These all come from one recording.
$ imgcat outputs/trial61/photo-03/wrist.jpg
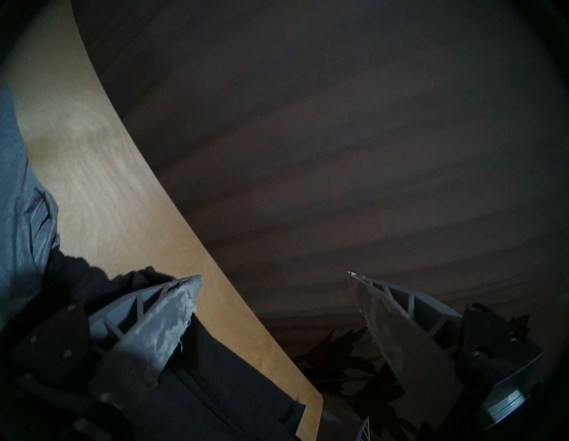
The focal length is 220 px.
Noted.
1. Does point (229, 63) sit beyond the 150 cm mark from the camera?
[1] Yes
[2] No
[2] No
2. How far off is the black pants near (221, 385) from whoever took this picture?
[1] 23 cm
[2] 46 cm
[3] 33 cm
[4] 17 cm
[1] 23 cm
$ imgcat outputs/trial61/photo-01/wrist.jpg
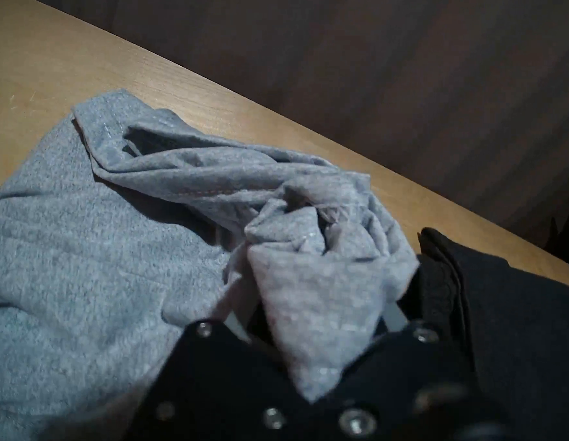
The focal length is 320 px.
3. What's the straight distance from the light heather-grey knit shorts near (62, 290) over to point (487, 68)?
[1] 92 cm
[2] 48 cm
[1] 92 cm
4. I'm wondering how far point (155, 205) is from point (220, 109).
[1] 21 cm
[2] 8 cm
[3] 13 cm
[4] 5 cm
[3] 13 cm
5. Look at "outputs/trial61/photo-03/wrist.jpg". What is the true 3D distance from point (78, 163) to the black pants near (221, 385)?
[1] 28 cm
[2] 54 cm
[1] 28 cm
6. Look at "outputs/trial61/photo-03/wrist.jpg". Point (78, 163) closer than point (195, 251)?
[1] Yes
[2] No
[1] Yes
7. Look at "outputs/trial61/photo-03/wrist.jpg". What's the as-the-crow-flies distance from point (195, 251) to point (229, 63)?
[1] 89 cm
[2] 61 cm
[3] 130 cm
[2] 61 cm
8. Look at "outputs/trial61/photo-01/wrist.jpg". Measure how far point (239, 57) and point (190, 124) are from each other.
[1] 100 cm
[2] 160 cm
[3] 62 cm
[3] 62 cm
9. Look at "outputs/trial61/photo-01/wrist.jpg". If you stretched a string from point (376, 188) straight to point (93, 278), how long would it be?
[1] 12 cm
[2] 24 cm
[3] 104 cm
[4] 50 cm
[2] 24 cm
